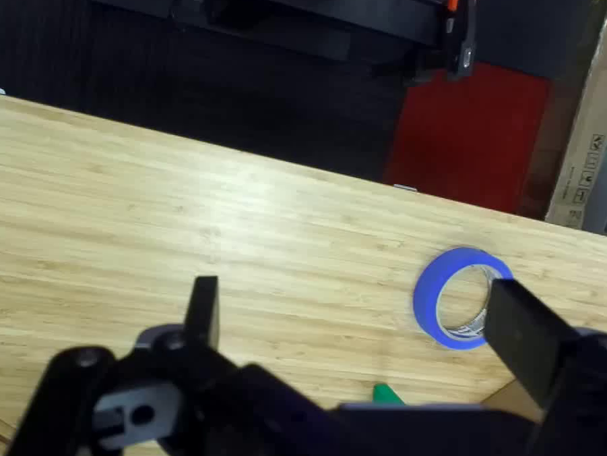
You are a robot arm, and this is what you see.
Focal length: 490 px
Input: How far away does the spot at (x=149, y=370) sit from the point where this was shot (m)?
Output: about 0.108 m
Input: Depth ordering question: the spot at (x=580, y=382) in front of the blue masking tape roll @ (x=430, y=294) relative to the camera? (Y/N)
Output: Y
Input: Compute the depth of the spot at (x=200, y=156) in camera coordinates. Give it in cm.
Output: about 42.2 cm
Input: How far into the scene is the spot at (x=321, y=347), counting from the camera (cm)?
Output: about 50.4 cm
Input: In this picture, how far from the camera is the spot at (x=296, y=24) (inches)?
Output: about 47.8 in
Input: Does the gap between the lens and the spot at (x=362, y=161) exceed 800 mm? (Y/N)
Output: Y
